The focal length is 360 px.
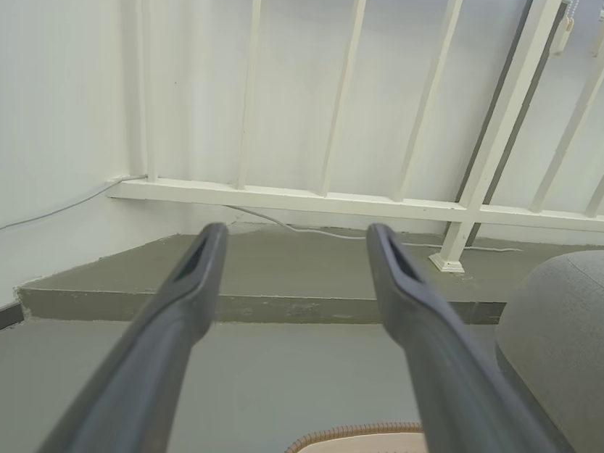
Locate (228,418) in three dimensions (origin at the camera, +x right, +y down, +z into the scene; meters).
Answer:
(-0.124, 0.324, 0.596)

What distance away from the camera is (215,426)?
581mm

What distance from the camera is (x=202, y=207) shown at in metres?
0.960

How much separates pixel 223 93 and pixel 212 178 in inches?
9.16

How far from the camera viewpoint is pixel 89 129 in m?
0.645

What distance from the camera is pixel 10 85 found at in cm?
51.5

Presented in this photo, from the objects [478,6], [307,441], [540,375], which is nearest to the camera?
[307,441]

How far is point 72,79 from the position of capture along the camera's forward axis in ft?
1.924

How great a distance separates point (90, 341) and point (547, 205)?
122.9 centimetres

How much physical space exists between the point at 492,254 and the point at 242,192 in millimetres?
819

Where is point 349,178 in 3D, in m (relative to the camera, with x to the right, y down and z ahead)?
(0.143, -0.149, 1.102)

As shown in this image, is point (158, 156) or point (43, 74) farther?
point (158, 156)

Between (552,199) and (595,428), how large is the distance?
725mm

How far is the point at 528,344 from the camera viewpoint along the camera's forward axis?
0.637 metres

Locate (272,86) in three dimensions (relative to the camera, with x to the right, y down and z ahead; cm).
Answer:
(-7.9, -37.6, 93.5)

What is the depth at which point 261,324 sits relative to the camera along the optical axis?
797 millimetres

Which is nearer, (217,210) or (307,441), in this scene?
(307,441)

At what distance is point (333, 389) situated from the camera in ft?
2.240

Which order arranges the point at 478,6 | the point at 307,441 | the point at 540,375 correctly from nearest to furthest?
the point at 307,441, the point at 540,375, the point at 478,6

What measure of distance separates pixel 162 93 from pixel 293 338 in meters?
0.602

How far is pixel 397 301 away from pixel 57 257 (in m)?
0.813

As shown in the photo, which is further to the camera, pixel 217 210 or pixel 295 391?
pixel 217 210

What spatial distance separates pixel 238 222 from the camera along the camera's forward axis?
1.045 m
